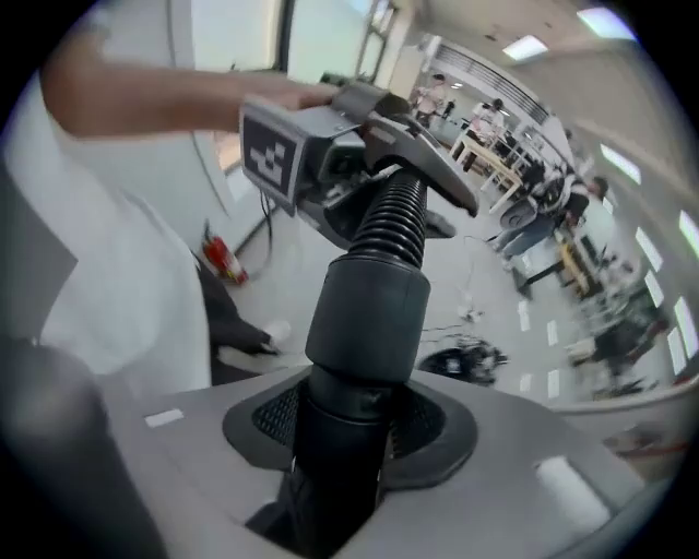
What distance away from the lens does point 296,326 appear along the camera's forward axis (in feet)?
3.194

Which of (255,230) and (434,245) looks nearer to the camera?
(255,230)

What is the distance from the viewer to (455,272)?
1.380 m

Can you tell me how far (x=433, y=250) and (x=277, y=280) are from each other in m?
1.364

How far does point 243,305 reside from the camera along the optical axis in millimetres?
975

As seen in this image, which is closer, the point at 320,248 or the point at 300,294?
the point at 300,294

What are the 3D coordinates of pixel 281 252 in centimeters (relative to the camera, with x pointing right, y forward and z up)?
(-51.8, 118.3, 24.1)

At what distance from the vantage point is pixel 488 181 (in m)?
2.241

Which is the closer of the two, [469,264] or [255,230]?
[255,230]

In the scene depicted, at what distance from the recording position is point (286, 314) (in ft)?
3.281

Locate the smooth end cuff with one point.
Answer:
[367,312]

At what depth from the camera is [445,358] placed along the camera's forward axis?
950 mm

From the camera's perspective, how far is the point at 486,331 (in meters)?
1.151

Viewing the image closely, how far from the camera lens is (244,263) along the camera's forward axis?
109.8 cm

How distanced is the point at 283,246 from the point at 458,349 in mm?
1444

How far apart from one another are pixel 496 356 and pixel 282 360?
150.9 cm

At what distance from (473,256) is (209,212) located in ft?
7.481

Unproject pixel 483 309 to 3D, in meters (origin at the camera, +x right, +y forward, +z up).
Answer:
(1.202, 1.246, -0.225)
